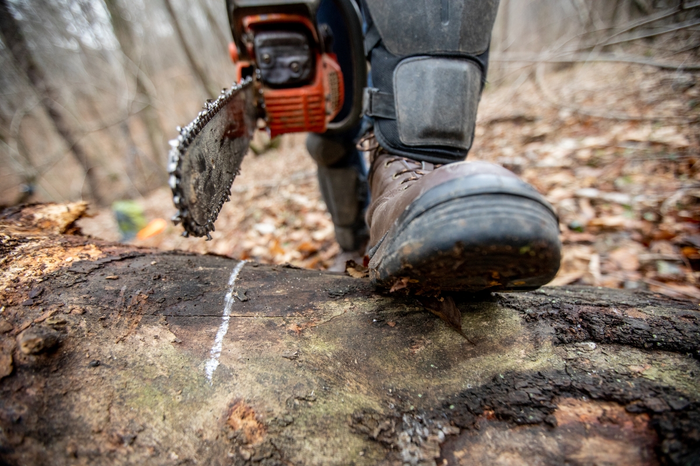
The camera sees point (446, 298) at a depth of 31.1 cm.
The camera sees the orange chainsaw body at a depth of 47.4 cm.
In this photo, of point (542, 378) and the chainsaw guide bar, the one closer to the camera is point (542, 378).
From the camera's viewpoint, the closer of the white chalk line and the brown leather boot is the brown leather boot.
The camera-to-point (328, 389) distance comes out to 27.1 cm.
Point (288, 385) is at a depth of 26.9 cm.
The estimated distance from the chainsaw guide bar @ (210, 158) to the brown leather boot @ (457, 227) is 20.5 cm.
